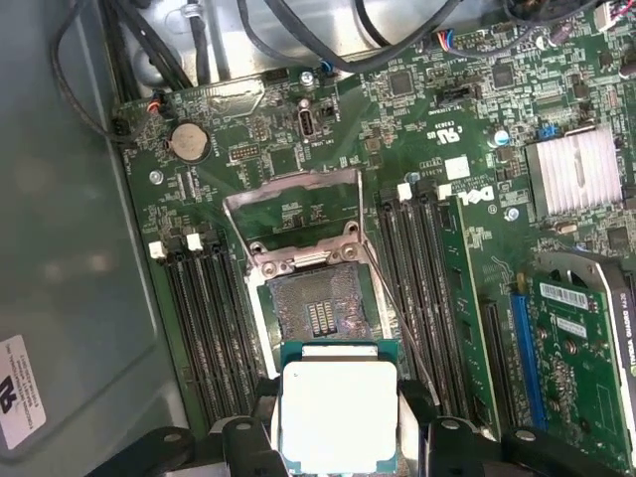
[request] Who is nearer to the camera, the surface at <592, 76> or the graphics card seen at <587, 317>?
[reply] The graphics card seen at <587, 317> is closer.
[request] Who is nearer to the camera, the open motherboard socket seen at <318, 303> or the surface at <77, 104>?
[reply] The surface at <77, 104> is closer.
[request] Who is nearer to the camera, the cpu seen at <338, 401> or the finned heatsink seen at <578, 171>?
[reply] The cpu is closer.
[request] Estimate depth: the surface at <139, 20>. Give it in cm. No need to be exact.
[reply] Depth: 22cm.
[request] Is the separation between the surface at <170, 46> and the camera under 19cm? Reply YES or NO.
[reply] NO.
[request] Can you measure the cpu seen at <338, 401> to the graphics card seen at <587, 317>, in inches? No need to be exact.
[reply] Approximately 5in.
